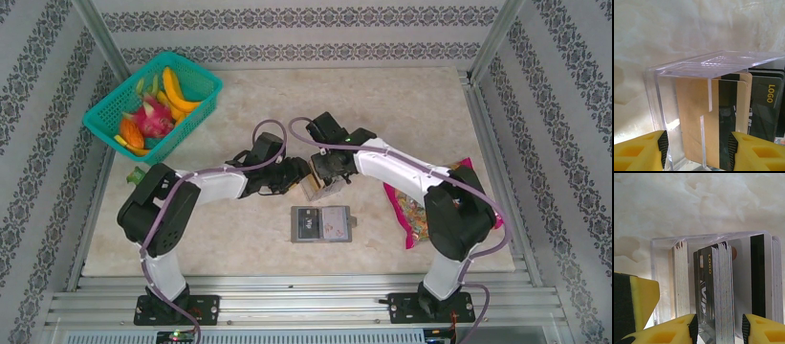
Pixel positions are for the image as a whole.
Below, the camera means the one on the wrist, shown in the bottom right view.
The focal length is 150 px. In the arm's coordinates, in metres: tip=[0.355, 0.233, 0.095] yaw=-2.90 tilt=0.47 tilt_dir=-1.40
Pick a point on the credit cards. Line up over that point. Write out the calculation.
Credit cards: pixel (716, 286)
Going straight down, the gripper lands at: (719, 313)
Gap right in the image ≈ -0.002 m
Gap up in the image ≈ 0.020 m
Image right, in the arm's axes = (cos(yaw), sin(yaw)) = (cos(-2.90), sin(-2.90)) = (-0.971, -0.239)
Image up, in the arm's axes = (-sin(yaw), cos(yaw)) = (0.239, -0.971)
Move = gap right · image right + gap up · image up = -0.002 · (-0.971, -0.239) + 0.020 · (0.239, -0.971) = (0.007, -0.019) m
Target = tip + move = (0.355, 0.233) + (0.007, -0.019) = (0.362, 0.214) m
Distance to move = √(0.007² + (-0.019)²) = 0.02025 m
Lined up before the move (within 0.02 m)? 0.02025 ≥ 0.02, so no
